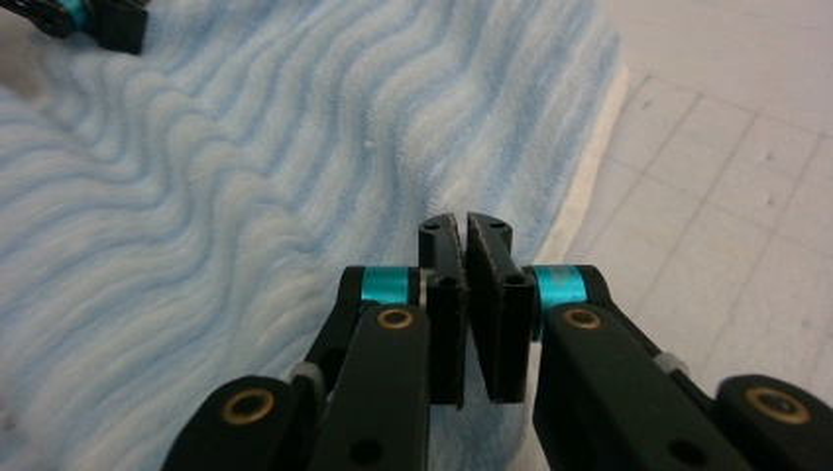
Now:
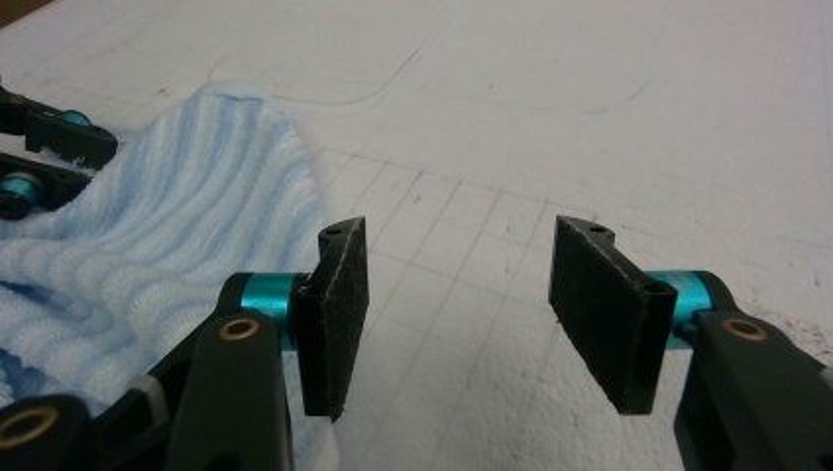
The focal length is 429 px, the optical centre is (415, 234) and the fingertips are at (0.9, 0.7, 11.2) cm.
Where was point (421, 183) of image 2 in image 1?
[650, 88]
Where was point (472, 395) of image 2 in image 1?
[737, 332]
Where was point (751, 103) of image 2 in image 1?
out of view
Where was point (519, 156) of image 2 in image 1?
[780, 77]
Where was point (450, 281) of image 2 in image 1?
[698, 201]
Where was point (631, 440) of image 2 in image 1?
out of view
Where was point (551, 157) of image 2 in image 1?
[825, 85]
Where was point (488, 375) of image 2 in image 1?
[756, 314]
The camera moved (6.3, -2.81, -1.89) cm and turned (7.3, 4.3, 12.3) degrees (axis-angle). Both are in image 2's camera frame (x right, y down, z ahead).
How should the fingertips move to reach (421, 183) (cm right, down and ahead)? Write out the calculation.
Same point in image 1: (650, 88)
Lens distortion: small
With the camera's turn undone = (650, 88) rotated by (-7.3, -4.3, -12.3) degrees = (574, 111)
Disparity in x = 574 - 421 = 153 px
Pixels from centre = 574 - 415 = 159 px
Depth = (focal length × move right - pixels from centre × move ahead) / disparity = (429 × 6.3 - 159 × (-1.89)) / 153 = (2702.7 - (-300.51)) / 153 = 3003.21 / 153 = 19.6 cm
Right of the camera = (x - centre x) × depth / focal length = (421 - 415) × 19.6 / 429 = 0.3 cm
Down from the camera = (y - centre y) × depth / focal length = (183 - 234) × 19.6 / 429 = -2.3 cm
From the fingertips = (right, down, depth) - fingertips = (0.3, -2.3, 19.6) - (0.9, 0.7, 11.2) = (-0.6, -3.0, 8.4) cm
If I closed now, would that point be between the fingertips? no
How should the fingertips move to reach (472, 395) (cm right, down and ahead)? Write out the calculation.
Same point in image 1: (737, 332)
Lens distortion: small
With the camera's turn undone = (737, 332) rotated by (-7.3, -4.3, -12.3) degrees = (716, 317)
Disparity in x = 716 - 472 = 244 px
Pixels from centre = 716 - 415 = 301 px
Depth = (focal length × move right - pixels from centre × move ahead) / disparity = (429 × 6.3 - 301 × (-1.89)) / 244 = (2702.7 - (-568.89)) / 244 = 3271.59 / 244 = 13.4 cm
Right of the camera = (x - centre x) × depth / focal length = (472 - 415) × 13.4 / 429 = 1.8 cm
Down from the camera = (y - centre y) × depth / focal length = (395 - 234) × 13.4 / 429 = 5.0 cm
From the fingertips = (right, down, depth) - fingertips = (1.8, 5.0, 13.4) - (0.9, 0.7, 11.2) = (0.9, 4.3, 2.2) cm
If I closed now, would that point be between the fingertips? no
